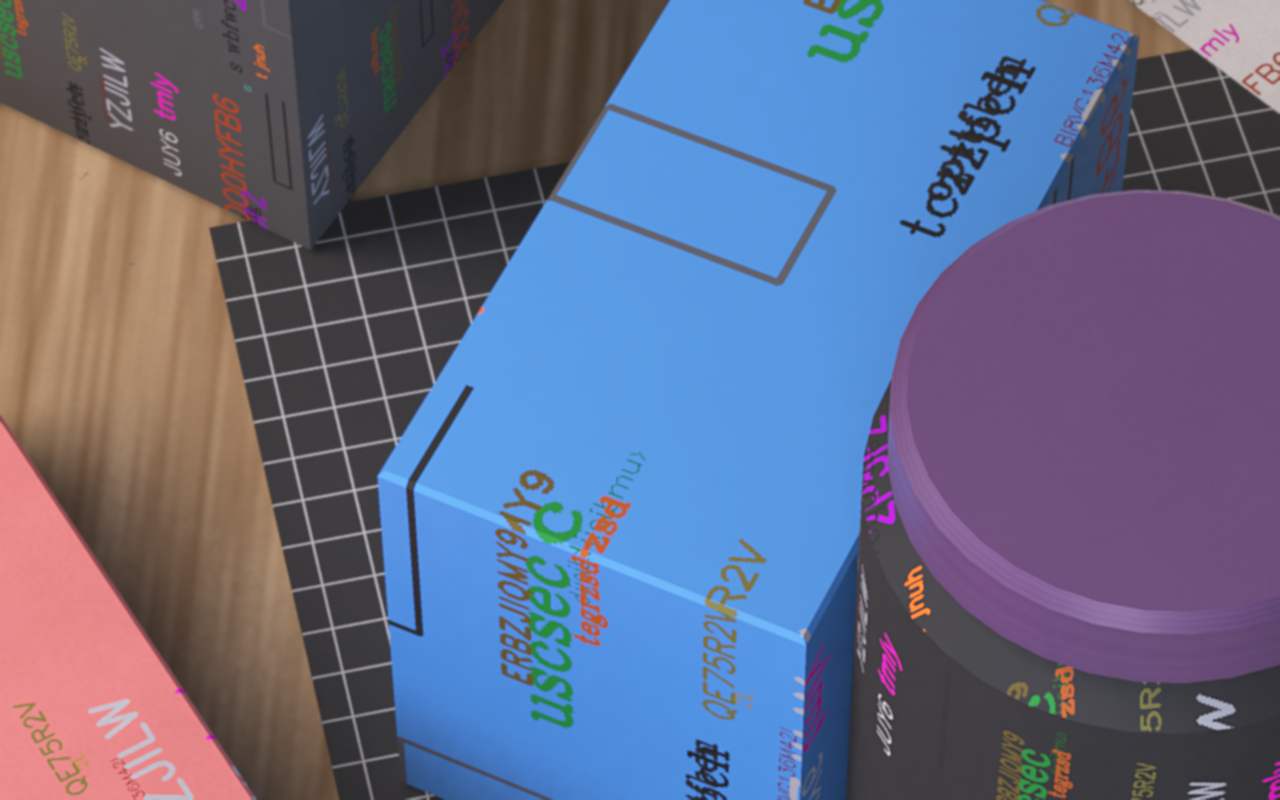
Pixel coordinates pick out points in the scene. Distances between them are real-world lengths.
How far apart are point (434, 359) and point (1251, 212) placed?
0.186 metres

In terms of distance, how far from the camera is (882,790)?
0.724m

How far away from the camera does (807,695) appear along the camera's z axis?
729 mm

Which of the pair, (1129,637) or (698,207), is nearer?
(1129,637)

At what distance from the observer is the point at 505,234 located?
2.815 ft

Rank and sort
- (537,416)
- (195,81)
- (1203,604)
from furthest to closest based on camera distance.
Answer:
1. (195,81)
2. (537,416)
3. (1203,604)

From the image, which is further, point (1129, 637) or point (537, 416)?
point (537, 416)

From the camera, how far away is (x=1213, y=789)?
0.684 meters

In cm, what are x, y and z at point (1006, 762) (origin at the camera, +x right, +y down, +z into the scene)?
(4.7, 4.6, 68.8)

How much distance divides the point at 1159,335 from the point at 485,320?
0.356 ft

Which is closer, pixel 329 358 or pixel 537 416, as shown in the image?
pixel 537 416

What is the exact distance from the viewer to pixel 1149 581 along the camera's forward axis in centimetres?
66.2

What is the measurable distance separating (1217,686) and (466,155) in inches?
9.16

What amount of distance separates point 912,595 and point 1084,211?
55mm

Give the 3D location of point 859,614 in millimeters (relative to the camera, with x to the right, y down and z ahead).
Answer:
(29, 28, 712)

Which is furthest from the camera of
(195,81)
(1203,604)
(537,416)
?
(195,81)

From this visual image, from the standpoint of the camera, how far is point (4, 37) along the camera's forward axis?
0.857 meters

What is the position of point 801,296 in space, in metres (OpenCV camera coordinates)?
(0.022, -0.014, 0.750)

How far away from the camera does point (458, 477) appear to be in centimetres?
73.3

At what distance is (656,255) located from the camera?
754mm

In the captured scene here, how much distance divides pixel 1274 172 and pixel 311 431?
0.526 ft

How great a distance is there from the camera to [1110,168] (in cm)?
79.3
